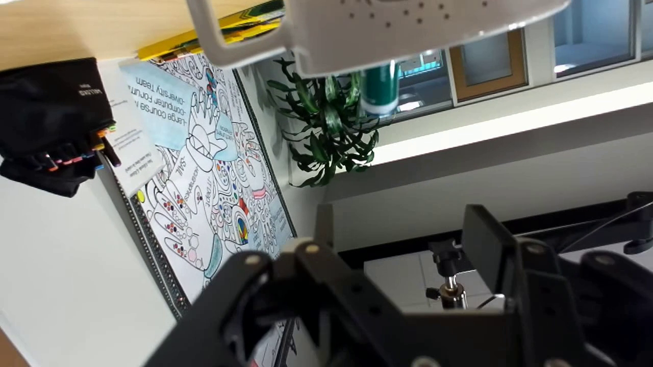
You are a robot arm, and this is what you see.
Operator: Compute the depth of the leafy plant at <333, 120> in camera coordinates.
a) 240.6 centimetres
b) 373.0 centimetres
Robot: a) 240.6 centimetres
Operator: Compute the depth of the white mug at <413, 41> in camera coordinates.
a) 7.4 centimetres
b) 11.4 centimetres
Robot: b) 11.4 centimetres
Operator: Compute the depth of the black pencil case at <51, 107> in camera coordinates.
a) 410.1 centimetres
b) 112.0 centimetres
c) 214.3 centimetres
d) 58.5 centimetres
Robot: d) 58.5 centimetres
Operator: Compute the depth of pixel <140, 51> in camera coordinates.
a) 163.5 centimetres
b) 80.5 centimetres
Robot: b) 80.5 centimetres
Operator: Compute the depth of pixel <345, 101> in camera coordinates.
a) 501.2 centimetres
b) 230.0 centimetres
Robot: b) 230.0 centimetres
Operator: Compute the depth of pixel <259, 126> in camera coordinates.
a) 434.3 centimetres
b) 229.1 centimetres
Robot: b) 229.1 centimetres
